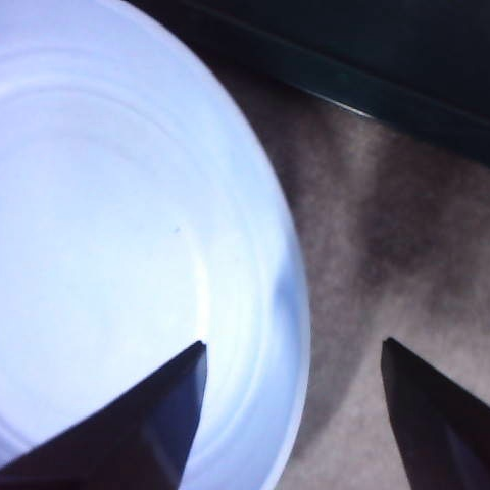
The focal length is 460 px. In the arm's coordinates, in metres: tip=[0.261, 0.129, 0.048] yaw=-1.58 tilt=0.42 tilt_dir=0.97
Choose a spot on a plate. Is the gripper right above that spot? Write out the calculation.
Plate: pixel (128, 235)
Where the gripper would land: (300, 348)
Error right in the picture ≈ -0.069 m
Error up in the picture ≈ 0.025 m
Picture right, in the arm's axes = (cos(yaw), sin(yaw)) = (cos(-1.58), sin(-1.58)) = (-0.009, -1.000)
Picture up, in the arm's axes = (-sin(yaw), cos(yaw)) = (1.000, -0.009)
Move = error right × picture right + error up × picture up = -0.069 × (-0.009, -1.000) + 0.025 × (1.000, -0.009) = (0.026, 0.069) m
New position = tip + move = (0.261, 0.129) + (0.026, 0.069) = (0.287, 0.198) m
Length of the move = √(0.026² + 0.069²) = 0.074 m
Lined up (within 0.02 m)? 0.074 ≥ 0.02, so no
